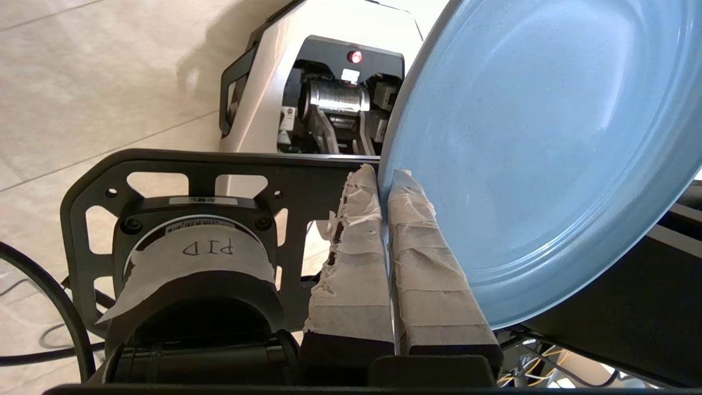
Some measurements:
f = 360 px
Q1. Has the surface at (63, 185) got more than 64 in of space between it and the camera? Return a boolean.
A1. false

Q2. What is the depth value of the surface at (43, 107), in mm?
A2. 861 mm

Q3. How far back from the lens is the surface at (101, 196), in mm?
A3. 219 mm

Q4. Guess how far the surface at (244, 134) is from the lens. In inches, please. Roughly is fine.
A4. 34 in

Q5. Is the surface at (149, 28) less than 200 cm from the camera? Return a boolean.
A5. true

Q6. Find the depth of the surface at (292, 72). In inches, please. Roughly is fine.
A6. 34 in

